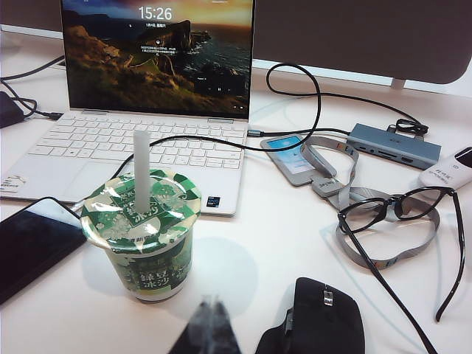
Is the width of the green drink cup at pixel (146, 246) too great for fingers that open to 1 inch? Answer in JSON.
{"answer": true}
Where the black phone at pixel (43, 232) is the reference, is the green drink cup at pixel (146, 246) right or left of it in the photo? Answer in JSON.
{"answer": "right"}
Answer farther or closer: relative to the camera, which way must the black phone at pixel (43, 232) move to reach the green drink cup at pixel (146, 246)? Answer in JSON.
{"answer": "closer"}
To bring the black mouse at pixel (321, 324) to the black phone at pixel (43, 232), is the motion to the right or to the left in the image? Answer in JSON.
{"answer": "left"}
